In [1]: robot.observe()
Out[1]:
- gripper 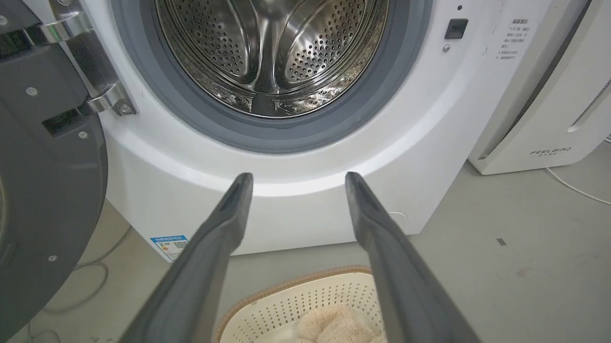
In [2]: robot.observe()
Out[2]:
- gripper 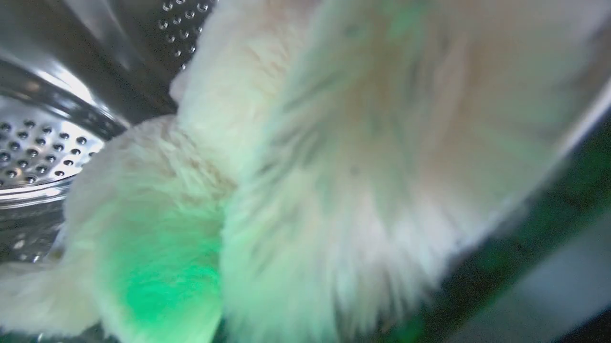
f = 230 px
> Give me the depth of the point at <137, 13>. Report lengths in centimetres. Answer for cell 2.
22.9 cm
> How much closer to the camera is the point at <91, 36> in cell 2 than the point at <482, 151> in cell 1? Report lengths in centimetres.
49.5 cm
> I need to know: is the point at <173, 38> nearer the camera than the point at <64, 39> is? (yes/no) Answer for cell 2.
No
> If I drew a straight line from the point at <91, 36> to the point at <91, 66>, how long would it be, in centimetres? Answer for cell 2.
2.9 cm
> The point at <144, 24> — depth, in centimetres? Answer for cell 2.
23.7 cm
